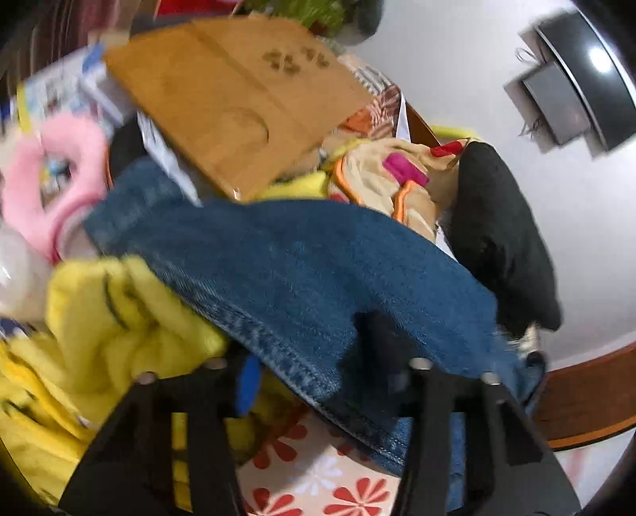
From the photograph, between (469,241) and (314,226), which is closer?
(314,226)

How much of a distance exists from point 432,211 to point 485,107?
1.150m

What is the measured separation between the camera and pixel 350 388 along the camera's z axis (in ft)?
0.267

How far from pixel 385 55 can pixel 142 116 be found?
4.385 feet

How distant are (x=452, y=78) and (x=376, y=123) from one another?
78.0cm

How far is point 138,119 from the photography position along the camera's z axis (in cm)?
18.4

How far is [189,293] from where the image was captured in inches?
3.47

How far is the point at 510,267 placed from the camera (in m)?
0.204

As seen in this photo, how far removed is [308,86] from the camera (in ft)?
1.125

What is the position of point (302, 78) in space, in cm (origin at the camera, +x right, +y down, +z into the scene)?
(-2.8, -30.4, 33.9)

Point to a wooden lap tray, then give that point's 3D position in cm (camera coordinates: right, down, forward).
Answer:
(239, 95), at (-10.2, -20.7, 25.3)

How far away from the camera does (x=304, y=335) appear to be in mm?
91

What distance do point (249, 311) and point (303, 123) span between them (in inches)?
11.96

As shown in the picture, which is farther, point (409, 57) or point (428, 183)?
point (409, 57)

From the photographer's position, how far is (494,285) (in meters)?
0.223

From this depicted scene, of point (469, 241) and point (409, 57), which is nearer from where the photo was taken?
point (469, 241)

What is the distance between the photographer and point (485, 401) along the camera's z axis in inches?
2.04

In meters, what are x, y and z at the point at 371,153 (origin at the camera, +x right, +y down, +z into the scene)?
(0.077, -0.147, 0.326)

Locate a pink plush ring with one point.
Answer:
(51, 179)
